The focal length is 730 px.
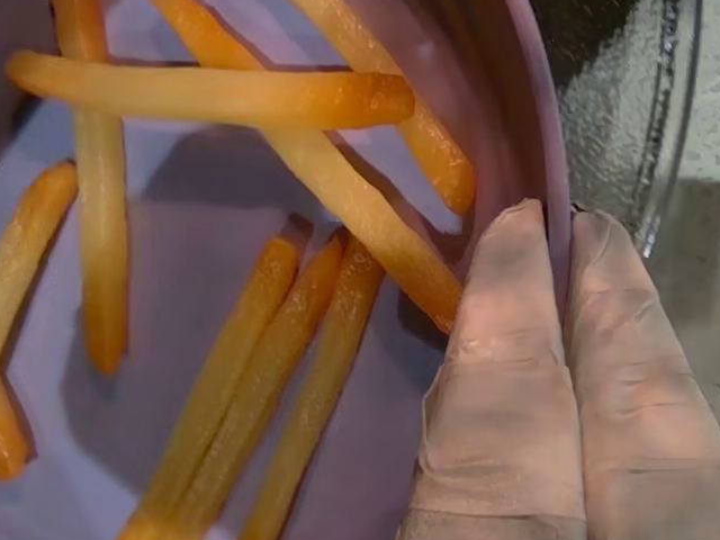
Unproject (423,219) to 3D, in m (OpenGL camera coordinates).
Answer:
(0.013, 0.010, -0.149)

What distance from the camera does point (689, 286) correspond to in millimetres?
179

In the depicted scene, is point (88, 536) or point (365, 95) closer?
point (365, 95)

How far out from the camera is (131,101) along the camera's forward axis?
16.4cm

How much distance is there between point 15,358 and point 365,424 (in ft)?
0.295

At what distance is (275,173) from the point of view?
171 millimetres

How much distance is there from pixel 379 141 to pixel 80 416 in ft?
0.337

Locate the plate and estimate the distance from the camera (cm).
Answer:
(199,188), 17.8 cm

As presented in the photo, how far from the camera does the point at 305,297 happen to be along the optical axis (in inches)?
6.52

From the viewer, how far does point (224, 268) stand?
17.8cm

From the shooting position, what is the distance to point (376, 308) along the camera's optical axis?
161mm

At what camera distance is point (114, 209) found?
179 millimetres

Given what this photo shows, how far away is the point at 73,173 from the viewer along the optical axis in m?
0.186

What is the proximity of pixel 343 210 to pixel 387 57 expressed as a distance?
32 mm

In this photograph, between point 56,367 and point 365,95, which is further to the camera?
point 56,367

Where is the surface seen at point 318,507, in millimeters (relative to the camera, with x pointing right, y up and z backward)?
(-9, -53, -167)
